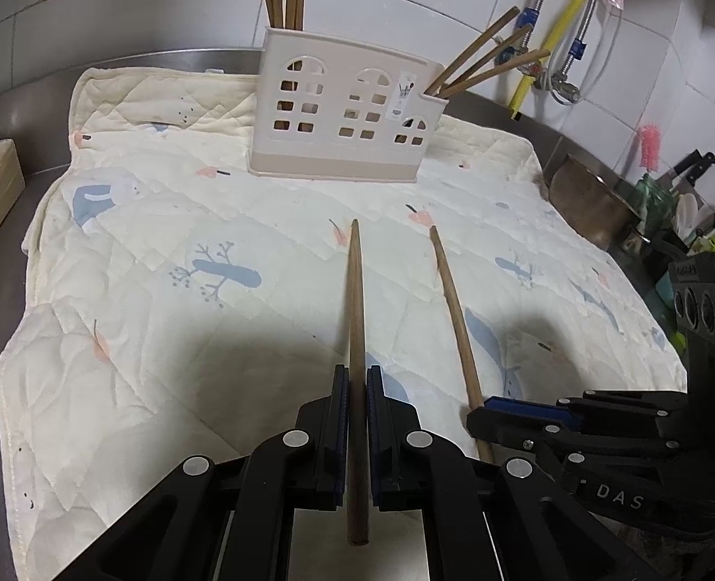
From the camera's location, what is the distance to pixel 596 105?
1.524 feet

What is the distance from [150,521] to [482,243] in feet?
1.061

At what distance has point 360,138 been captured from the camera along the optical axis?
0.955 ft

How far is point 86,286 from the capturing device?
0.494 ft

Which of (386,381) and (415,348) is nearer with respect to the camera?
(386,381)

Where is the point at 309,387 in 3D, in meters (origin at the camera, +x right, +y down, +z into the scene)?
(-0.024, 0.049, 0.157)

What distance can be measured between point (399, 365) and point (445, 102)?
0.893 ft

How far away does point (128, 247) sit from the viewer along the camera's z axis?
7.20 inches

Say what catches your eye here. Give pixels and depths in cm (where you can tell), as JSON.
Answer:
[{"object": "cream quilted mat", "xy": [145, 247], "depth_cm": 18.7}, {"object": "holder", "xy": [345, 117], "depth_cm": 26.9}, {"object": "chopsticks", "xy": [355, 321]}]

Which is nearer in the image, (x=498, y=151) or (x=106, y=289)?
(x=106, y=289)

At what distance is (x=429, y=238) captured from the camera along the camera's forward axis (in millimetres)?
282

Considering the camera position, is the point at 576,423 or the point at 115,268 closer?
the point at 576,423

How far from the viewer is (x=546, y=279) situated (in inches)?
11.51

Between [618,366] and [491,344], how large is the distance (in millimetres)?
162

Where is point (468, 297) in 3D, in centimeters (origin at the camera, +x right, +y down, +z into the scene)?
(8.6, 0.5, 23.9)

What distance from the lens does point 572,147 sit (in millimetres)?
539

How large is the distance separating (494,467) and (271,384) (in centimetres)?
11.4

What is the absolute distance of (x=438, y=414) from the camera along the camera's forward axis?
6.44 inches
